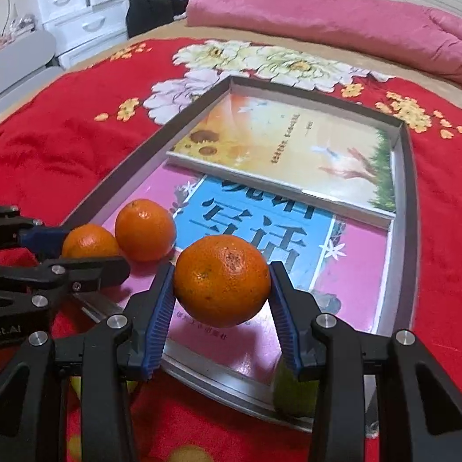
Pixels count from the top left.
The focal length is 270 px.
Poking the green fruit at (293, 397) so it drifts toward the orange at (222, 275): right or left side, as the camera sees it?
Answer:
right
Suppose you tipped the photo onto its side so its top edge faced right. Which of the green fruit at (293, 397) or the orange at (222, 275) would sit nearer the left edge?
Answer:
the green fruit
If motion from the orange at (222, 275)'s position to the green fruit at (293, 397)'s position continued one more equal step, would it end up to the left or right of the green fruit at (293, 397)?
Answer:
right
